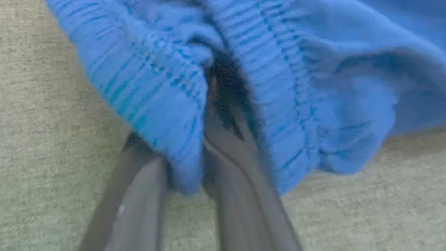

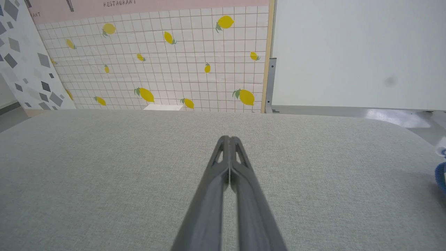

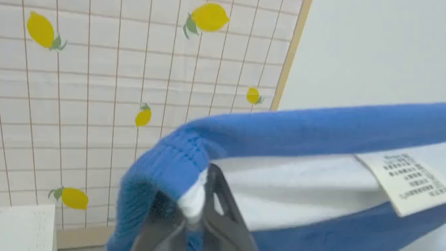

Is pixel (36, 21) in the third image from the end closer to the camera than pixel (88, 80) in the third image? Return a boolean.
True
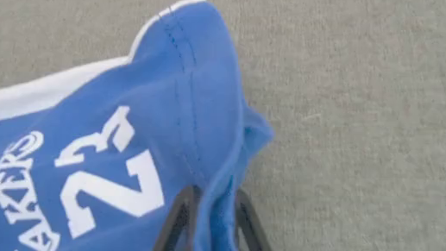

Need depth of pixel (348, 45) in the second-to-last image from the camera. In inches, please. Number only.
37.8
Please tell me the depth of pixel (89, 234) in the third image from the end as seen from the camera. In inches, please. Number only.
7.6
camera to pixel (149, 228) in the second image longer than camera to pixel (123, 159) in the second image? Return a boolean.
False
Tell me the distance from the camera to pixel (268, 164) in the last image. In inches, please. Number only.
6.9
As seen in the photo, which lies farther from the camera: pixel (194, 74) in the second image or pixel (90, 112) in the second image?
pixel (194, 74) in the second image
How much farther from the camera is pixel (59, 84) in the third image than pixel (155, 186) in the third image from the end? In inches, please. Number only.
11.3
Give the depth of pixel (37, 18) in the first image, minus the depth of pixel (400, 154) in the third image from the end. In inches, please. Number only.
-5.9
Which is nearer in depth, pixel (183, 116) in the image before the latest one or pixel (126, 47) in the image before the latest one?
pixel (126, 47) in the image before the latest one
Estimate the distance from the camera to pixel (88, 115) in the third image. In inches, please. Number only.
22.7
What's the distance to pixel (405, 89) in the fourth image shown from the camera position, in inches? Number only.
7.2
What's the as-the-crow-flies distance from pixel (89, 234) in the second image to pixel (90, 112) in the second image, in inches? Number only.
15.8
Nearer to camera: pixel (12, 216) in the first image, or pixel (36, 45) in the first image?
pixel (12, 216) in the first image
